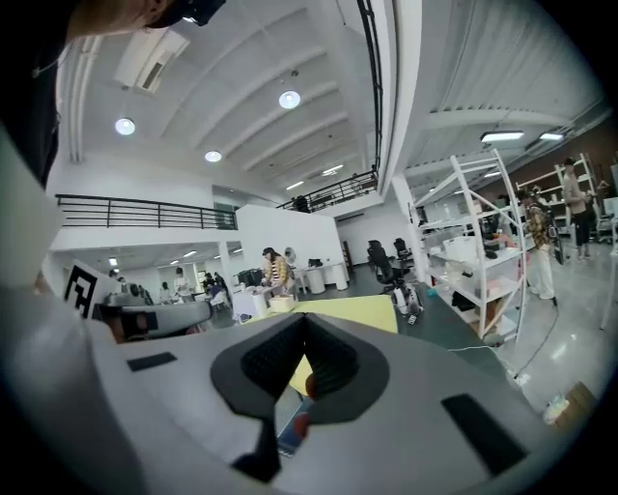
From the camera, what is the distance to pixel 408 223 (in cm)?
271.4

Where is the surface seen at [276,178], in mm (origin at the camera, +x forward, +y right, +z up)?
(8702, -1912, 3977)

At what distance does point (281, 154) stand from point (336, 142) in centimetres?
286.5

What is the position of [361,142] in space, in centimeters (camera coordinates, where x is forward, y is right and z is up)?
(511.1, 225.7, 405.4)

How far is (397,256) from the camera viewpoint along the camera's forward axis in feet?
19.134

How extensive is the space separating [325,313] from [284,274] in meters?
1.906

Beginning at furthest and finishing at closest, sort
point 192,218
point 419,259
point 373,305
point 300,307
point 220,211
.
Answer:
1. point 220,211
2. point 192,218
3. point 419,259
4. point 300,307
5. point 373,305

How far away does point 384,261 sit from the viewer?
7.823 feet

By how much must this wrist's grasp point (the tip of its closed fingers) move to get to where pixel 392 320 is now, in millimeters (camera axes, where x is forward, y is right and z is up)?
(591, 495, -400)

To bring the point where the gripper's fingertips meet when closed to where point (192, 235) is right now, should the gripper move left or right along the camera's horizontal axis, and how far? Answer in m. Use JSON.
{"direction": "left", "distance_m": 3.717}

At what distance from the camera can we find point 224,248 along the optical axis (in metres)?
5.323

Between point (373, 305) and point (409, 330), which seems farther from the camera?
point (409, 330)

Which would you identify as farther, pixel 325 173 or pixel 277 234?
pixel 325 173

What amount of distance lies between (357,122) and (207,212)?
6.488 meters

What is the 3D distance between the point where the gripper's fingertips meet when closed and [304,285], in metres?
4.621

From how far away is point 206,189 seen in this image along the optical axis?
201.01 inches

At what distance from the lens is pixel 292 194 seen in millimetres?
10304

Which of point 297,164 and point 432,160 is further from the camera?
point 297,164

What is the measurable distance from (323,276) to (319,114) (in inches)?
245.46

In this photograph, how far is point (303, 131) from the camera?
17.981 feet

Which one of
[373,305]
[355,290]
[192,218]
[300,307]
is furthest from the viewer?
[192,218]

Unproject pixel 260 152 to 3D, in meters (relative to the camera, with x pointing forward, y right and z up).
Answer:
(6.259, -2.264, 4.319)

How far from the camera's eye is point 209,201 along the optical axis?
5.205 m

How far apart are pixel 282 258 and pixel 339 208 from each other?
363.0cm

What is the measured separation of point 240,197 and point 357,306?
884.4cm

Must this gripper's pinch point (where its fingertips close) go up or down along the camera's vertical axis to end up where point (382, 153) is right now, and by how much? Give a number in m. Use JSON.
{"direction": "up", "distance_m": 1.817}

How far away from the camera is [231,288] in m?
5.117
